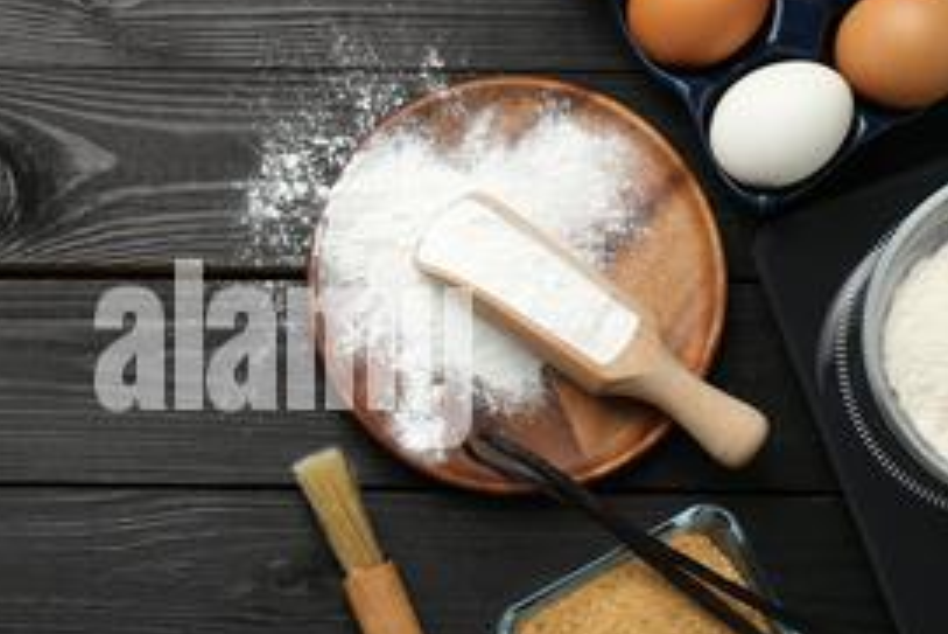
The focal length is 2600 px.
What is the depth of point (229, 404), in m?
0.98
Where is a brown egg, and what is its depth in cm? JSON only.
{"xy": [697, 1], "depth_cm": 93.1}
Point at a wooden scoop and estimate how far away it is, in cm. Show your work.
Position in the image: (578, 320)
Edges: (435, 218), (757, 450)
Apparent size = √((757 − 435)² + (450 − 218)²) = 397 px
Real size ≈ 14.3 cm
Distance from the camera = focal length × real size / apparent size = 2600 × 14.3 / 397 = 93.7 cm
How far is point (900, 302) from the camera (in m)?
0.93
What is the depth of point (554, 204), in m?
0.97
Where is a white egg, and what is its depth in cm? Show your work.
Position in the image: (781, 124)
Edges: (715, 159), (848, 85)
Apparent size = √((848 − 715)² + (159 − 85)²) = 152 px
Real size ≈ 5.4 cm
Distance from the camera = focal length × real size / apparent size = 2600 × 5.4 / 152 = 92.4 cm
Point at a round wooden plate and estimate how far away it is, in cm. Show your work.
Position in the image: (638, 267)
Edges: (526, 488), (589, 92)
Apparent size = √((589 − 526)² + (488 − 92)²) = 401 px
Real size ≈ 14.9 cm
Distance from the camera = focal length × real size / apparent size = 2600 × 14.9 / 401 = 96.6 cm
